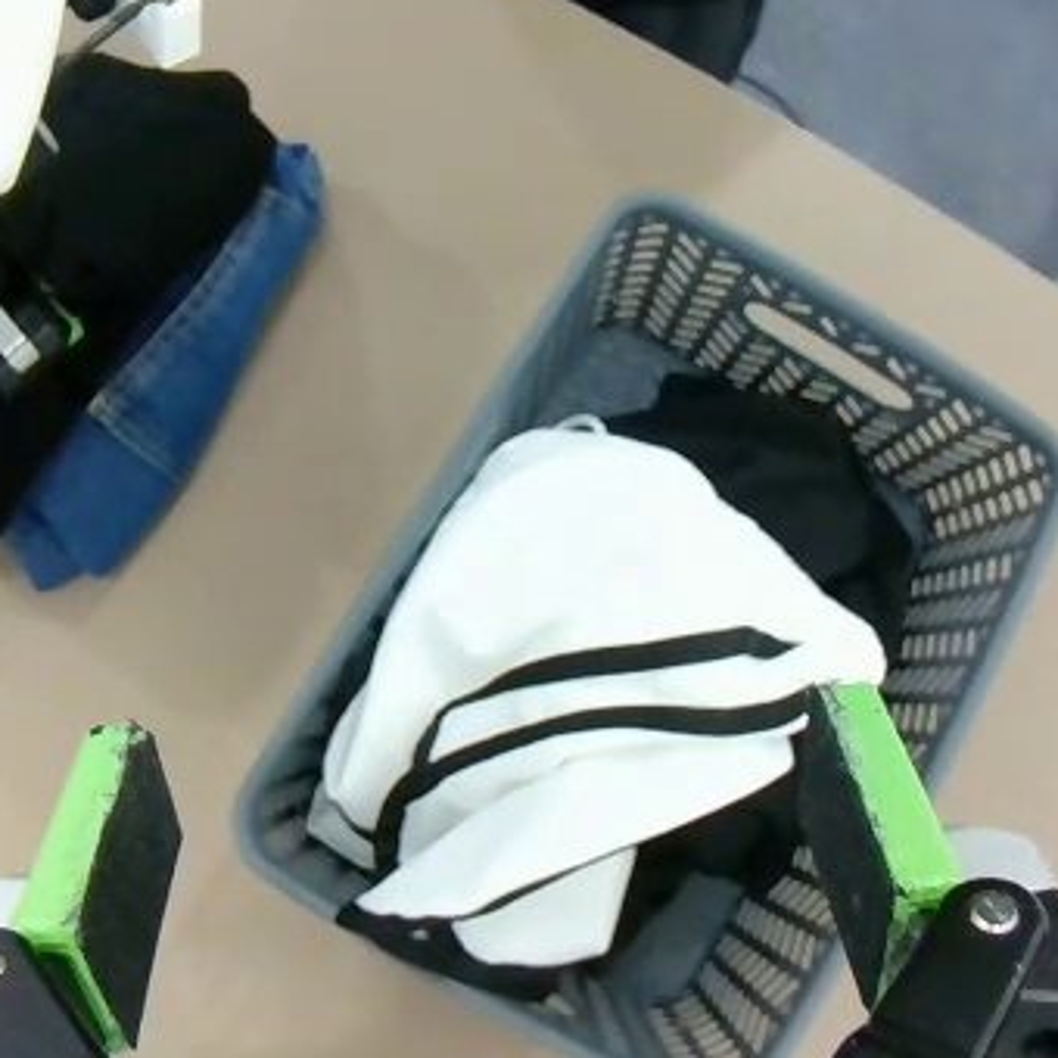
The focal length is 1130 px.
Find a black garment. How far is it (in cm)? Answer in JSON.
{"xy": [154, 175], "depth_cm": 44.5}
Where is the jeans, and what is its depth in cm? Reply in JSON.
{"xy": [126, 462], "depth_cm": 47.5}
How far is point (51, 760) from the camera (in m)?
0.49
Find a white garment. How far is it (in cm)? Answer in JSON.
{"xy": [583, 543], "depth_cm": 39.8}
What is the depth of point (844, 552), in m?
0.47
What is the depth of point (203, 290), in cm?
47.7
